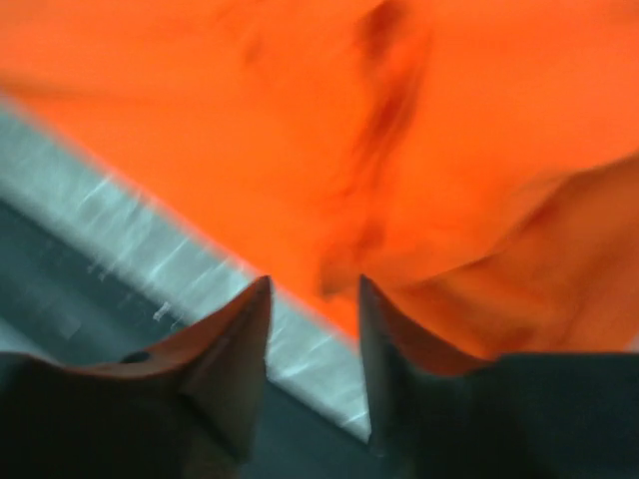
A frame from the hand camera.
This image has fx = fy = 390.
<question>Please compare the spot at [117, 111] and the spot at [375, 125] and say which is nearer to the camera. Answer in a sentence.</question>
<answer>Of the spot at [117, 111] and the spot at [375, 125], the shallower in depth is the spot at [375, 125].</answer>
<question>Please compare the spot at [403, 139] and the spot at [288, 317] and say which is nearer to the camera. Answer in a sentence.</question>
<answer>Of the spot at [403, 139] and the spot at [288, 317], the shallower in depth is the spot at [403, 139].</answer>
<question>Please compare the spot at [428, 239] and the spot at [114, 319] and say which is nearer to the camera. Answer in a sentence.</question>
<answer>Of the spot at [428, 239] and the spot at [114, 319], the shallower in depth is the spot at [428, 239].</answer>
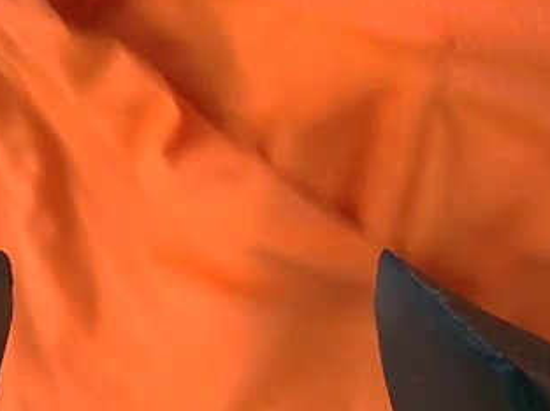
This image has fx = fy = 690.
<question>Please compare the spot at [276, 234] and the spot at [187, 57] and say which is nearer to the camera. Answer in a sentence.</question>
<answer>Of the spot at [276, 234] and the spot at [187, 57], the shallower in depth is the spot at [276, 234].</answer>
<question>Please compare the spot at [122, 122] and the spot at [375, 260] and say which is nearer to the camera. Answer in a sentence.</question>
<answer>Of the spot at [122, 122] and the spot at [375, 260], the shallower in depth is the spot at [375, 260].</answer>
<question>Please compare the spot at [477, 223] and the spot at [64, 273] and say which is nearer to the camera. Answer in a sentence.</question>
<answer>Of the spot at [477, 223] and the spot at [64, 273], the shallower in depth is the spot at [477, 223].</answer>
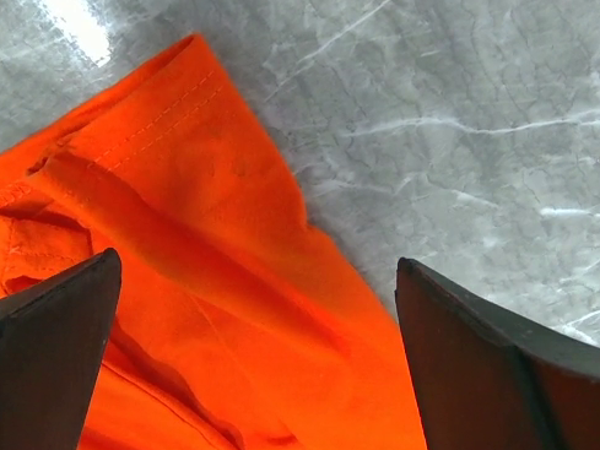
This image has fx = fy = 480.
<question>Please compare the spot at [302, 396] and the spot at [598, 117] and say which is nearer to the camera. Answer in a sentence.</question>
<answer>Of the spot at [302, 396] and the spot at [598, 117], the shallower in depth is the spot at [598, 117].</answer>
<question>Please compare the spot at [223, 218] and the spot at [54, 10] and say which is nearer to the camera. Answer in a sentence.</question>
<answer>Of the spot at [223, 218] and the spot at [54, 10], the shallower in depth is the spot at [54, 10].</answer>
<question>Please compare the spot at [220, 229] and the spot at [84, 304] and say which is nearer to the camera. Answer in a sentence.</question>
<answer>Of the spot at [220, 229] and the spot at [84, 304], the shallower in depth is the spot at [84, 304].</answer>
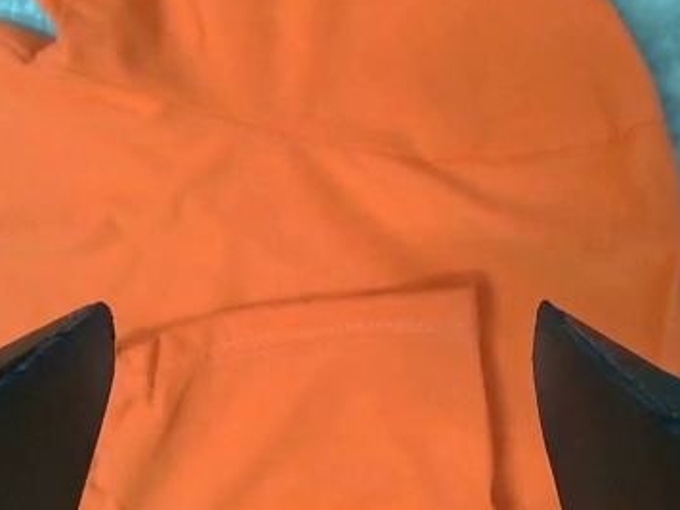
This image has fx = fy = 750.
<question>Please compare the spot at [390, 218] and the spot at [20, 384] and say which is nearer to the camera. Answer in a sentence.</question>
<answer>Of the spot at [390, 218] and the spot at [20, 384], the shallower in depth is the spot at [20, 384].</answer>
